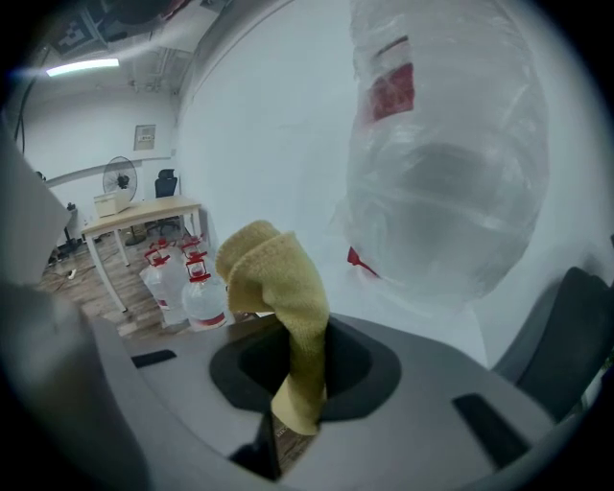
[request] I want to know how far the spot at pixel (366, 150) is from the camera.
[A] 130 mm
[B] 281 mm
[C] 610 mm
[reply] A
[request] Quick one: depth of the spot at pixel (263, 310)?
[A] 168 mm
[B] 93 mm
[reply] B
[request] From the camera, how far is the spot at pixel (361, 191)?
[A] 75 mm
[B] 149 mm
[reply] B
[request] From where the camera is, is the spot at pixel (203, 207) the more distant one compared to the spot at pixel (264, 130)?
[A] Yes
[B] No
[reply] A
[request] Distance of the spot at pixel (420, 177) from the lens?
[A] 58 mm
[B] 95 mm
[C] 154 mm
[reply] B
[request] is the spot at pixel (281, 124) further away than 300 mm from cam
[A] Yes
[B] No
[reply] A
